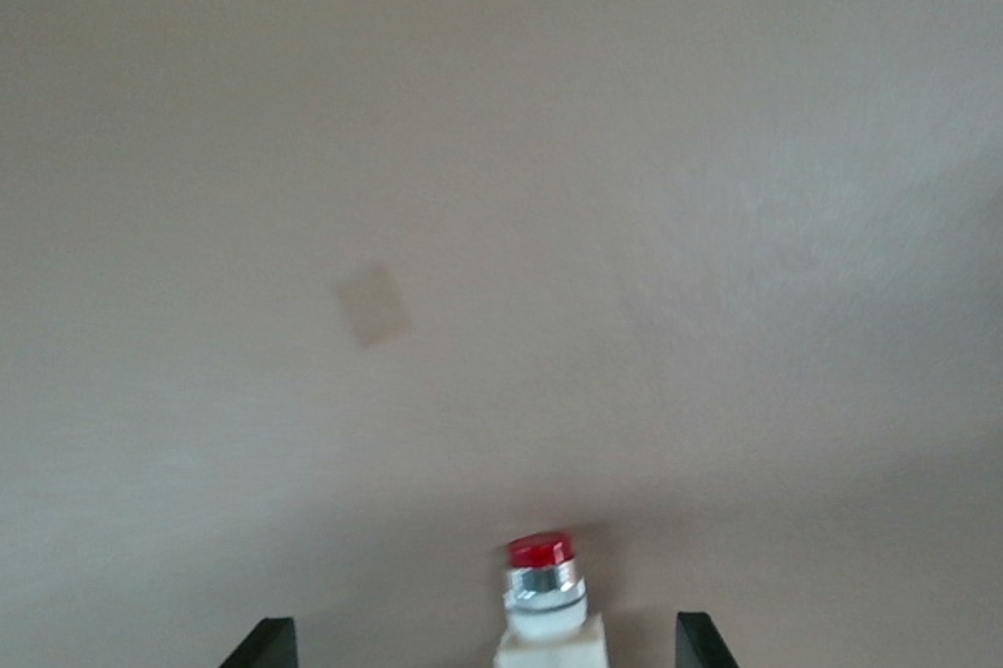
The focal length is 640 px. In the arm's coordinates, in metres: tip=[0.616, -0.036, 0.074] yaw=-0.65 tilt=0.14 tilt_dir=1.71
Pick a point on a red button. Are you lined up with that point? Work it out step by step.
Red button: pixel (546, 549)
Spot straight below the gripper: (518, 566)
Error right in the image ≈ 0.009 m
Error up in the image ≈ 0.006 m
Image right, in the arm's axes = (cos(yaw), sin(yaw)) = (cos(-0.65), sin(-0.65)) = (0.796, -0.605)
Image up, in the arm's axes = (-sin(yaw), cos(yaw)) = (0.605, 0.796)
Move = error right × image right + error up × image up = 0.009 × (0.796, -0.605) + 0.006 × (0.605, 0.796) = (0.011, -0.001) m
Goal = tip + move = (0.616, -0.036) + (0.011, -0.001) = (0.627, -0.037) m
Length of the move = √(0.011² + (-0.001)²) = 0.011 m
Lined up (within 0.02 m)? 0.011 < 0.02, so yes
